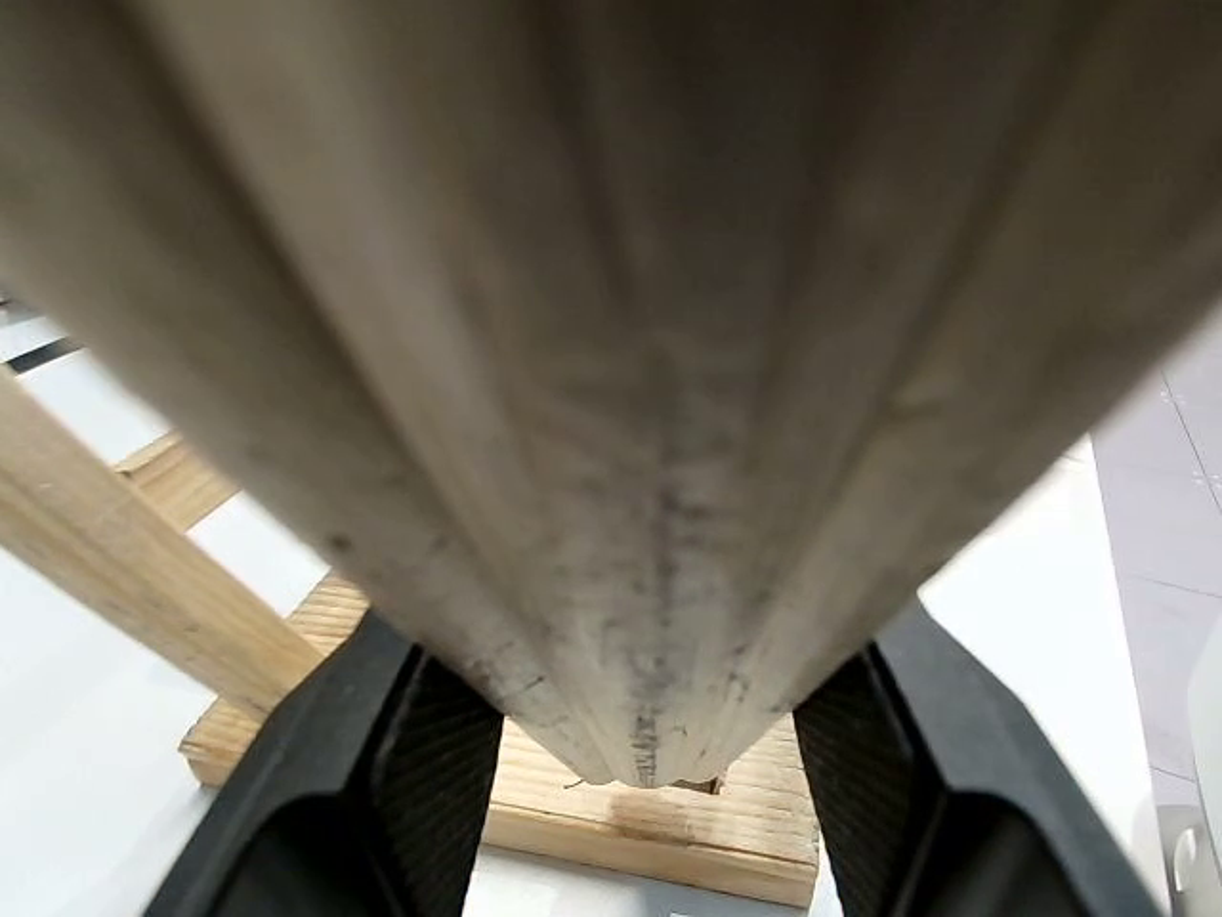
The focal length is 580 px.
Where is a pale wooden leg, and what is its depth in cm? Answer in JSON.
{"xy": [631, 381], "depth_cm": 3.7}
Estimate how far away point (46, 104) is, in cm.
2.8
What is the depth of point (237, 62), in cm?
2.7
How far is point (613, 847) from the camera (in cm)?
18.5
